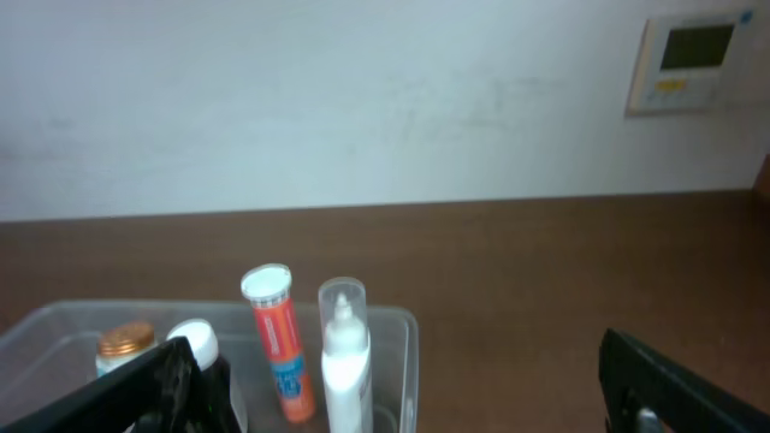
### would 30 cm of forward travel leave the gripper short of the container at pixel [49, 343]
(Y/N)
N

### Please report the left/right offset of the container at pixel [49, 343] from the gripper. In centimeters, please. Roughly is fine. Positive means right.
-28

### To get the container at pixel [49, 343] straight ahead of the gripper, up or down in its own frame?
down

